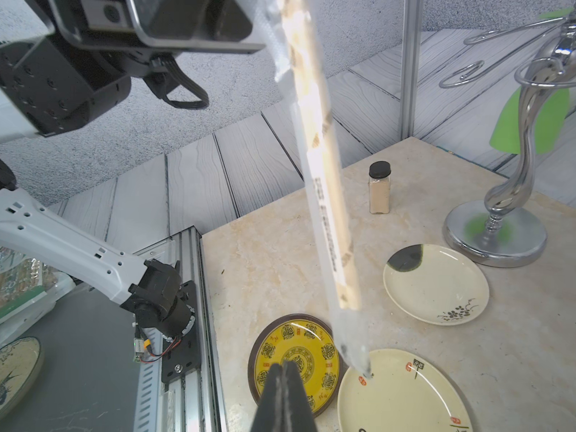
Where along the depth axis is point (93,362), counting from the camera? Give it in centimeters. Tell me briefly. The depth is 46.0 cm.
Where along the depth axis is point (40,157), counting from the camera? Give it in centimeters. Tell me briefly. The depth is 50.5 cm.
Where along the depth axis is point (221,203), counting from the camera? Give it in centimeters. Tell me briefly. The depth is 70.2 cm.
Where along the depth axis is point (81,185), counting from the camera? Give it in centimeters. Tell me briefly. The depth is 55.7 cm.
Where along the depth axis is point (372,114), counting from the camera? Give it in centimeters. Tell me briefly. The depth is 72.7 cm.
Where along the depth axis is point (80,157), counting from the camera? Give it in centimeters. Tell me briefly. The depth is 52.9 cm.
